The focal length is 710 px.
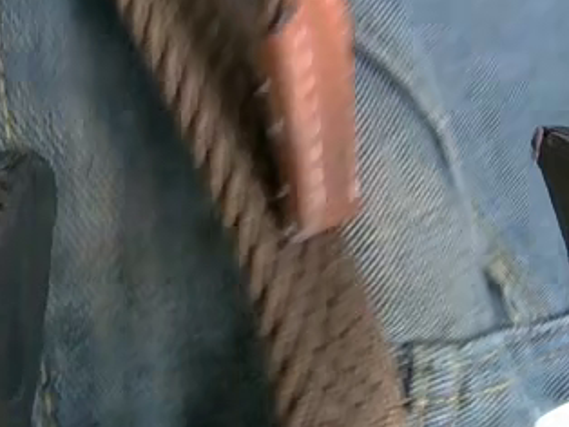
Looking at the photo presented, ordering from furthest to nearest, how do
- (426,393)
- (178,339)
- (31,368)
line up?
(426,393), (178,339), (31,368)

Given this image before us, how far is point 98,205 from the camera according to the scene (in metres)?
0.103

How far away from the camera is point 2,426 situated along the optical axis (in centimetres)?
7.6

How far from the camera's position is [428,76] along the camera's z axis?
0.542 ft

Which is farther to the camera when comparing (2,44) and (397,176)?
(397,176)

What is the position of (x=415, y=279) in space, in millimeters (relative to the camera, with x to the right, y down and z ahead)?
(25, 13, 144)

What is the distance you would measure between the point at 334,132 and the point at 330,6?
0.016 metres

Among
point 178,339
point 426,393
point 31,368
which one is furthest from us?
point 426,393

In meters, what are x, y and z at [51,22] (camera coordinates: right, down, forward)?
(-0.033, -0.027, 0.098)

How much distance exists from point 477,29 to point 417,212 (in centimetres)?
6.6

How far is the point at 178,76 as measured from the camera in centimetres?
9.5

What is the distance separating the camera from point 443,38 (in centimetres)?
17.5

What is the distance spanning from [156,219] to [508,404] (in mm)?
93

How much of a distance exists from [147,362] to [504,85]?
12.8 cm

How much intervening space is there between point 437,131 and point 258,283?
0.263 ft

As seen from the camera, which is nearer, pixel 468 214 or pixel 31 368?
pixel 31 368

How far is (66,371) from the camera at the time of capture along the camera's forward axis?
4.04 inches

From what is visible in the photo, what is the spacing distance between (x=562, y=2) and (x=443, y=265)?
0.111 meters

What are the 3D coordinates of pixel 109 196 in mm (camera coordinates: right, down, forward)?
(-26, -3, 103)

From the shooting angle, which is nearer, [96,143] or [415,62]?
[96,143]

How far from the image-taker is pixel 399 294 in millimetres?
141

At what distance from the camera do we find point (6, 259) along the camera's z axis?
3.09 inches

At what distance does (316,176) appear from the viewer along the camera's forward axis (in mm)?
91
